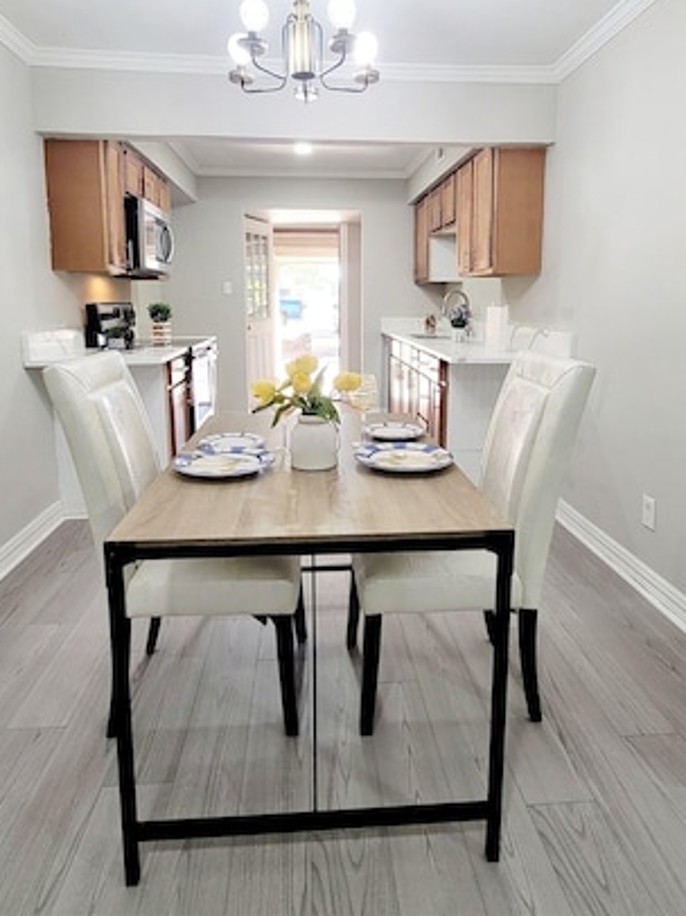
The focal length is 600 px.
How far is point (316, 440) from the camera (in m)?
1.602
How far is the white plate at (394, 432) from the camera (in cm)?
195.8
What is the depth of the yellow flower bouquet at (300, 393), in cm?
160.0
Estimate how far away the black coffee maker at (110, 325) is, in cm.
380.9
